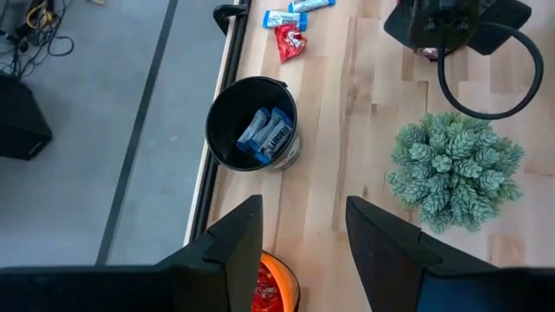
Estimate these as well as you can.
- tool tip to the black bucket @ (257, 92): 38.4cm.
